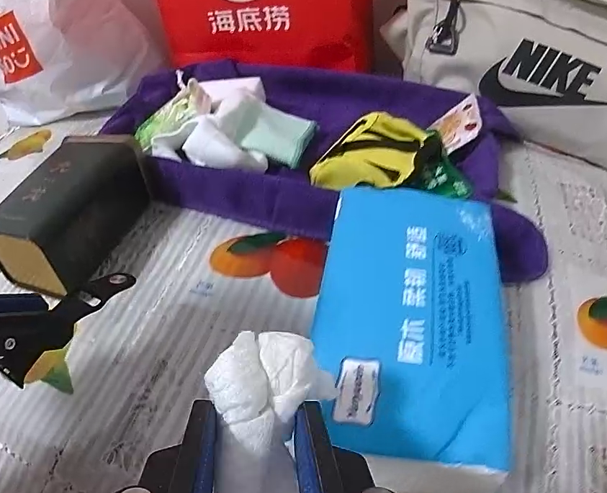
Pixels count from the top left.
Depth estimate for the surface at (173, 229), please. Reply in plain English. The camera is 323 millimetres from the surface at (173, 229).
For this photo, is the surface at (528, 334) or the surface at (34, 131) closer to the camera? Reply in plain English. The surface at (528, 334) sits closer.
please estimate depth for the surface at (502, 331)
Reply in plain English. 173 millimetres from the camera.
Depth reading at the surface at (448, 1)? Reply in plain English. Around 383 millimetres.
